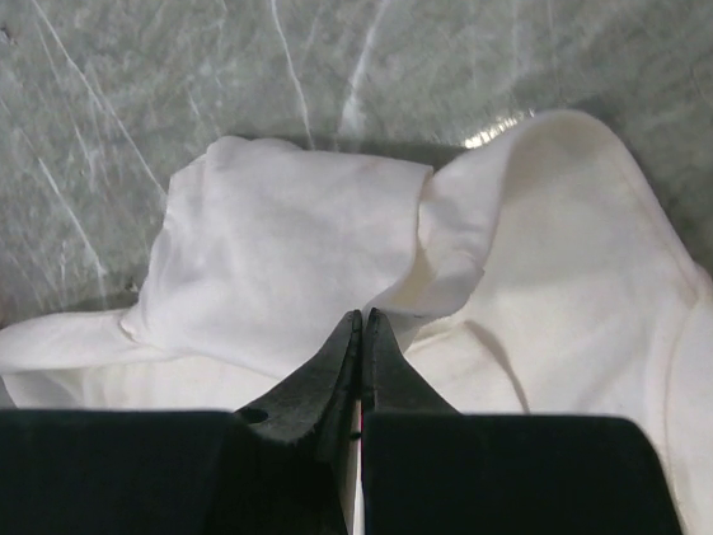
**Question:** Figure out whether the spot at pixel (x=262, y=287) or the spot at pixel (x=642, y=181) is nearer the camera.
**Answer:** spot at pixel (x=642, y=181)

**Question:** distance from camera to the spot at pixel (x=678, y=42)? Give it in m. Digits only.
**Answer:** 0.156

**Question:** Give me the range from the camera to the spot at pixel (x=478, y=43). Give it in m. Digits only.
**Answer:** 0.191

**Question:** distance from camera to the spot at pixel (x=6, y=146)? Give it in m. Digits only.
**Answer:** 0.414

